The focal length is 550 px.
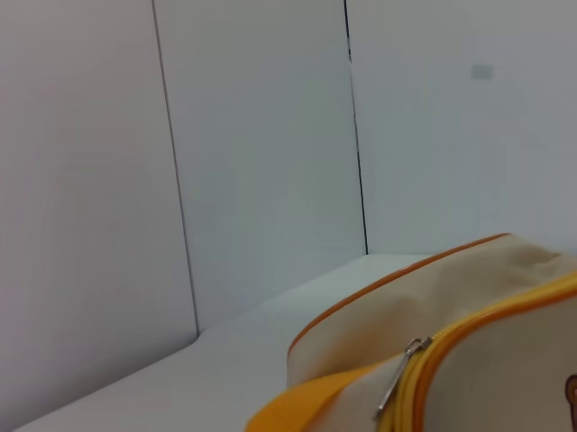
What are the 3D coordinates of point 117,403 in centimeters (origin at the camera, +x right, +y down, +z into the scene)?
(-12.6, 14.3, 42.5)

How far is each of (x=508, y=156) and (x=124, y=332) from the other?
1.832 feet

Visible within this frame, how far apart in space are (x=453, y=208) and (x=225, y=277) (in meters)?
0.386

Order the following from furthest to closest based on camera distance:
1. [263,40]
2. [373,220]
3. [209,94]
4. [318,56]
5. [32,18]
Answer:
[373,220] → [318,56] → [263,40] → [209,94] → [32,18]

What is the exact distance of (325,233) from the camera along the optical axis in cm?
79.4

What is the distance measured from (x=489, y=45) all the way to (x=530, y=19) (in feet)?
0.190

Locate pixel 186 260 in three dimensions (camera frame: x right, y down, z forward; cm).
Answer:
(-9.8, 4.3, 55.8)

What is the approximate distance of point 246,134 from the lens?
0.648 m

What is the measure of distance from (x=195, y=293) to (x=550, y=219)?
491 millimetres

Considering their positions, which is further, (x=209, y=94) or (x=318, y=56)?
(x=318, y=56)

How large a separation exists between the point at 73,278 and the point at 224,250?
191 millimetres

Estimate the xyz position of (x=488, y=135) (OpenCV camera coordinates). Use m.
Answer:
(0.287, -0.116, 0.771)

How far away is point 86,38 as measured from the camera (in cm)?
47.2

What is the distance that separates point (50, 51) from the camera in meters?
0.442

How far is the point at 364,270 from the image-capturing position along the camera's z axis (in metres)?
0.783

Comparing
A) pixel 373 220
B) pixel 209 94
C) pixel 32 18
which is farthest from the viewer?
pixel 373 220

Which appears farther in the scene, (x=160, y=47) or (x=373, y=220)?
(x=373, y=220)

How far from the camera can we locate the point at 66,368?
444 mm

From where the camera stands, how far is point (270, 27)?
0.693 m

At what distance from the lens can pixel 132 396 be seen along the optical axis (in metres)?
0.437

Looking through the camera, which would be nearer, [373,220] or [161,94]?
[161,94]

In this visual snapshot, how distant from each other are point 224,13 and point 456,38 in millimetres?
340

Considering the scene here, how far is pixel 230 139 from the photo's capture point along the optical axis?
2.044ft
